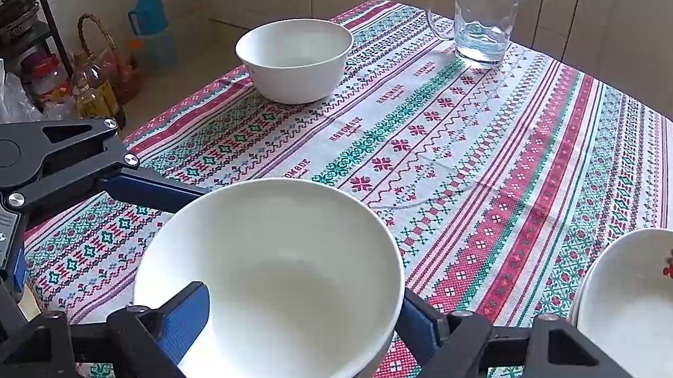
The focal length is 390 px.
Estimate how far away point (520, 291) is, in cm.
21.9
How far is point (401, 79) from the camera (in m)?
0.391
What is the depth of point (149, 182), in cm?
17.6
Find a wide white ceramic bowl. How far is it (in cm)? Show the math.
Location: (286, 77)
Endpoints: (246, 64), (346, 58)
Size in pixels = √((346 - 246)² + (64 - 58)²) = 100 px
Real size ≈ 8.7 cm
Distance = focal length × real size / size in pixels = 390 × 8.7 / 100 = 33.9 cm
